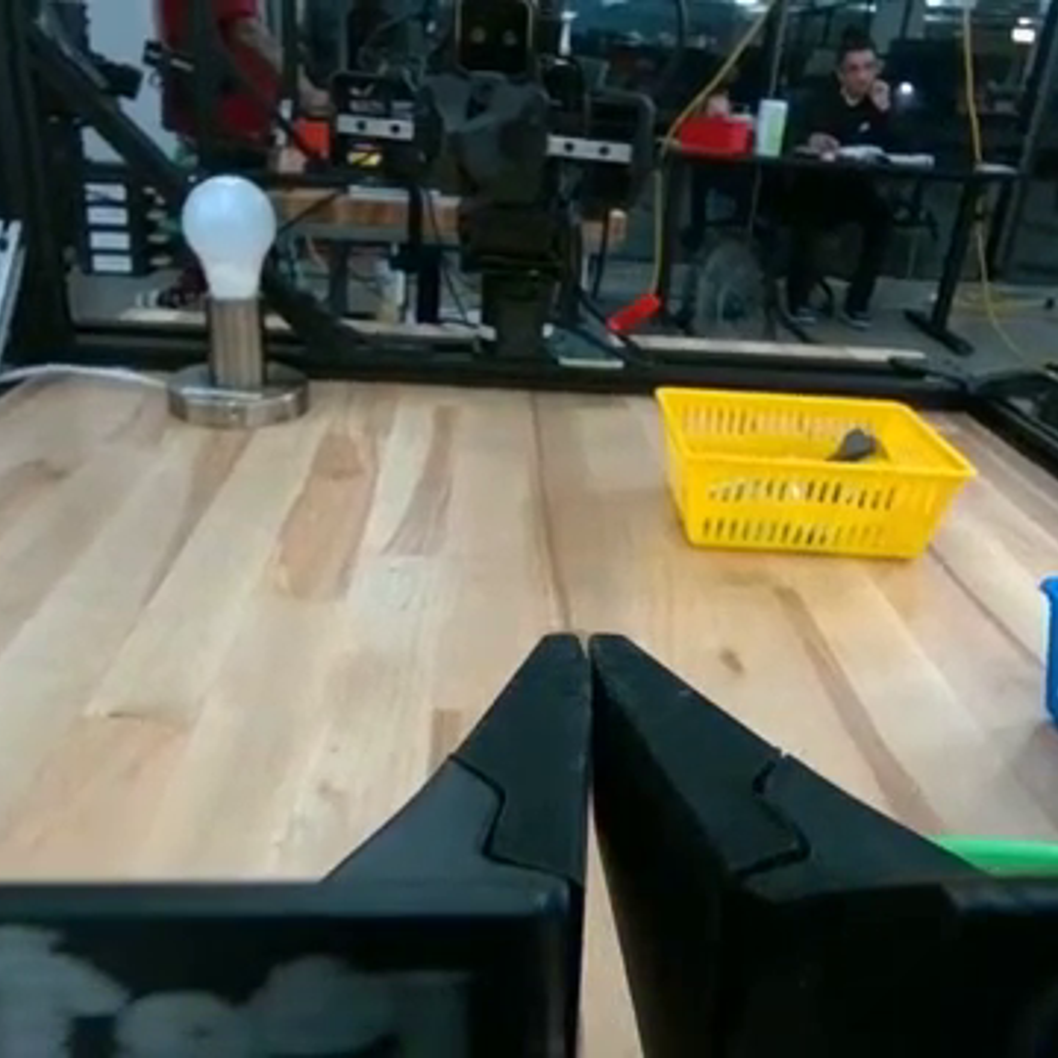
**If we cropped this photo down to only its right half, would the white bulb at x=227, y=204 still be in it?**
No

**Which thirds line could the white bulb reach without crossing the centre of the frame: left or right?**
Left

